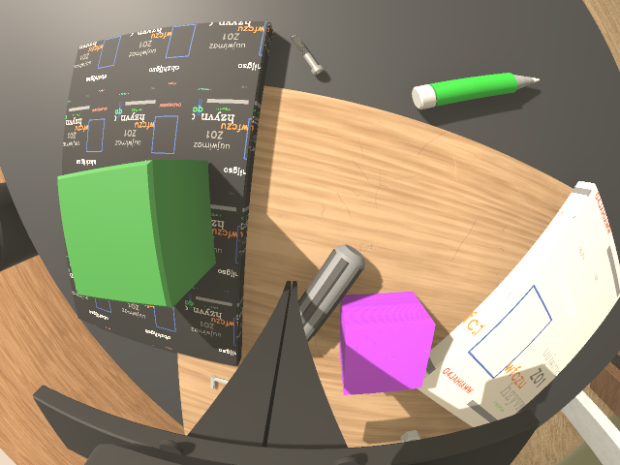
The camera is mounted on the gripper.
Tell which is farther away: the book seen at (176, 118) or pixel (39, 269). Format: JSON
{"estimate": "pixel (39, 269)"}
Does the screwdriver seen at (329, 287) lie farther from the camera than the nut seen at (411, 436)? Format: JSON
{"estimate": false}
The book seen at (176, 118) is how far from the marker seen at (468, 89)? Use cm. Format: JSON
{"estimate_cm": 15.8}
